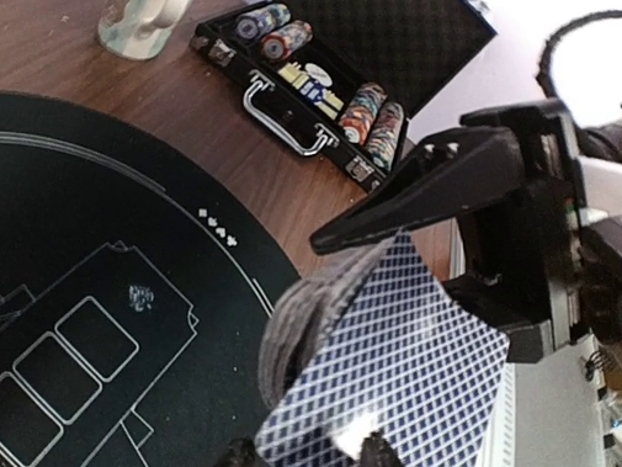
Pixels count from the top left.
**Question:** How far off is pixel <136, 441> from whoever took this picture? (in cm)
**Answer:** About 20.1 centimeters

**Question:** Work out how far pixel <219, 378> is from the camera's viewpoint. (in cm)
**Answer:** About 25.7 centimeters

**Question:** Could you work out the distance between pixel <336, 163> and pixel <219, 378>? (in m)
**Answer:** About 0.300 meters

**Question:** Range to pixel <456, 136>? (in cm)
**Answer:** About 15.0 centimeters

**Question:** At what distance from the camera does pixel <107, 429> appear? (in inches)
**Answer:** About 7.7 inches

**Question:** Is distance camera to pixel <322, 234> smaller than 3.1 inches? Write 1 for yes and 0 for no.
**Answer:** 0

